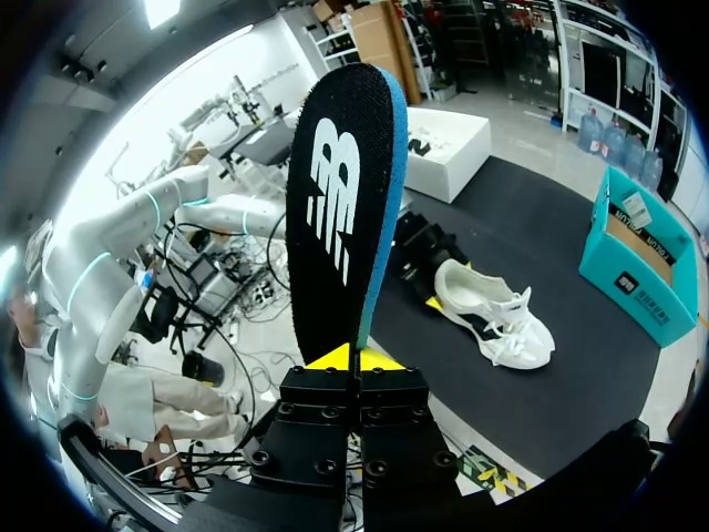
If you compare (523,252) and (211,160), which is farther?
(211,160)

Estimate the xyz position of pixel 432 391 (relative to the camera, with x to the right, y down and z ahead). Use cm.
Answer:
(14.6, 25.1, 38.5)

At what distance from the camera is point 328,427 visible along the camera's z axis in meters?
0.065

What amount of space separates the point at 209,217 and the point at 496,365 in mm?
716

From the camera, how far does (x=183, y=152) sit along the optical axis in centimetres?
98.1

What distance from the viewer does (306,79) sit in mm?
3391

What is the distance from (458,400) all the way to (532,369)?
161mm

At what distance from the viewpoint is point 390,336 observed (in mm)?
480

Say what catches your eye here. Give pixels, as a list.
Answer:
- insole (334, 200)

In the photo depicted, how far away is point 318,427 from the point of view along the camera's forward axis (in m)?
0.065

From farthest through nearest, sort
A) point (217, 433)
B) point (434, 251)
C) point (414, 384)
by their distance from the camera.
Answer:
1. point (217, 433)
2. point (434, 251)
3. point (414, 384)

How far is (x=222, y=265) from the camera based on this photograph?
70.64 inches

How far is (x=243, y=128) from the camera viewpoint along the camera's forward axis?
8.632ft

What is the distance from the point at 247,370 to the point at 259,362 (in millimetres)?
134

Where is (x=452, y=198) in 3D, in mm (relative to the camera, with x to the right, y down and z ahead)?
(271, -177, 610)

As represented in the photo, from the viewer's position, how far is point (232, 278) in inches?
68.75

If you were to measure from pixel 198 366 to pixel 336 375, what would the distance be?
5.790 feet

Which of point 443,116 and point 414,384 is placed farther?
point 443,116
